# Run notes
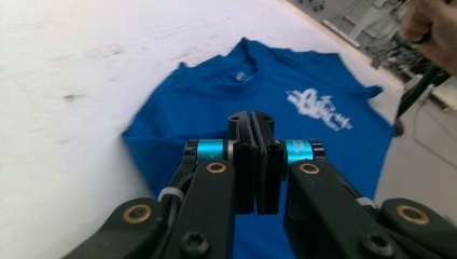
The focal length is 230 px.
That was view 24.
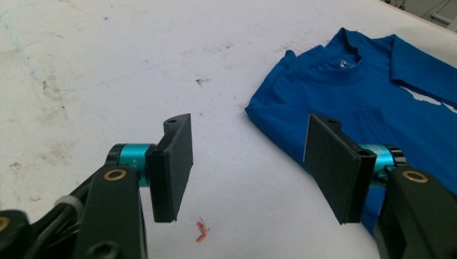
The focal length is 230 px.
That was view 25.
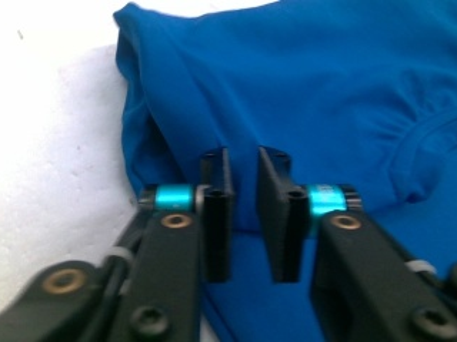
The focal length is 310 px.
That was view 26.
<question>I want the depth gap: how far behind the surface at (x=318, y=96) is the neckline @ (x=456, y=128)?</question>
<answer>40 millimeters</answer>
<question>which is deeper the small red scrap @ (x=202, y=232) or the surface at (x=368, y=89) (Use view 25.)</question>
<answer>the surface at (x=368, y=89)</answer>
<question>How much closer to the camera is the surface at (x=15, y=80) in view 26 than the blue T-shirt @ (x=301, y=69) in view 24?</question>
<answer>233 millimeters</answer>
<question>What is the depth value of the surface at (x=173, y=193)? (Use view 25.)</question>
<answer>80 millimeters</answer>
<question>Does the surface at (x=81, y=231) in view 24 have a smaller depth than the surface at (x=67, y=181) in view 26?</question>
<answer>no</answer>
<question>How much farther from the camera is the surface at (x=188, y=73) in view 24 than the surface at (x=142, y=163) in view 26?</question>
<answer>140 millimeters</answer>
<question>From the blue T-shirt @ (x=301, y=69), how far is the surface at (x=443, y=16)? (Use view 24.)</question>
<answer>168 millimeters</answer>
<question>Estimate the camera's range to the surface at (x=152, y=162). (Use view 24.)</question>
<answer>175 millimeters</answer>
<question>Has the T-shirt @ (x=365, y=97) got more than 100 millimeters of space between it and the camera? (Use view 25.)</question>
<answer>yes</answer>
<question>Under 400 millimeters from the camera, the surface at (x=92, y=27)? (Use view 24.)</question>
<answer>yes</answer>
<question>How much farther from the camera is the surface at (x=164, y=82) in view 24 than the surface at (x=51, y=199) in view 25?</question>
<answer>90 millimeters</answer>
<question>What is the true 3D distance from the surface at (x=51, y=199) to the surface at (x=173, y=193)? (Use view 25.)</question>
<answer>101 millimeters</answer>
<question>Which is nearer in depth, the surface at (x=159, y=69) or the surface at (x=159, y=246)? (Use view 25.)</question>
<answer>the surface at (x=159, y=246)</answer>
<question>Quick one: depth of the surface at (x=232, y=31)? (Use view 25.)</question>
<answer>303 millimeters</answer>
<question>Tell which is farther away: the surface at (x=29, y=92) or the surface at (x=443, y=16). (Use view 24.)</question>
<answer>the surface at (x=443, y=16)</answer>
